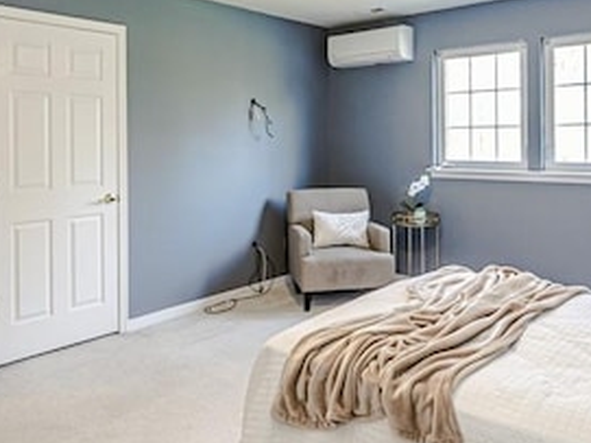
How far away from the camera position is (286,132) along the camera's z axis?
5.47 meters

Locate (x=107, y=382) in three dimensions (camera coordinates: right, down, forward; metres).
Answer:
(-1.02, 0.86, 3.45)

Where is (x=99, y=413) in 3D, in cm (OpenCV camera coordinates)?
(-95, 91, 309)

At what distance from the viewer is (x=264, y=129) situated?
5253 millimetres

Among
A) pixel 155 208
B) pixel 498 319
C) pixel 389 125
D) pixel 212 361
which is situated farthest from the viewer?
pixel 389 125

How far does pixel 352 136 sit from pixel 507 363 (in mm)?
3973

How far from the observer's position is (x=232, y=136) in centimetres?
496

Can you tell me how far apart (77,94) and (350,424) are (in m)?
2.90

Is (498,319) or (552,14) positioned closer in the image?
(498,319)

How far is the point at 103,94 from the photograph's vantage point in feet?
13.2

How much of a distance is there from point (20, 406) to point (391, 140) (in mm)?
3576

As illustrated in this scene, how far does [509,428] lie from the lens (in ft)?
5.38

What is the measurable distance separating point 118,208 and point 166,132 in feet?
2.23

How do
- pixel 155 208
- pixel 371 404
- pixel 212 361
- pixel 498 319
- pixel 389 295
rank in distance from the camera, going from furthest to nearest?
pixel 155 208, pixel 212 361, pixel 389 295, pixel 498 319, pixel 371 404

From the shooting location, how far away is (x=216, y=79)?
4.77 metres

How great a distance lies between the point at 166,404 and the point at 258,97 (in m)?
2.81

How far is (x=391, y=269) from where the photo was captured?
476cm

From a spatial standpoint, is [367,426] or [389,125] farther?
[389,125]

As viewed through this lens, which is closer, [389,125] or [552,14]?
[552,14]

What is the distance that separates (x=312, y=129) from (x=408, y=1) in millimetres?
1585

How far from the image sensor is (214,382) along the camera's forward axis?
3.44 meters

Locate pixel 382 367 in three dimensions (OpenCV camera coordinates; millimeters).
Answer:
(266, 432, 1913)

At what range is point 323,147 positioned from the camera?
5900 millimetres
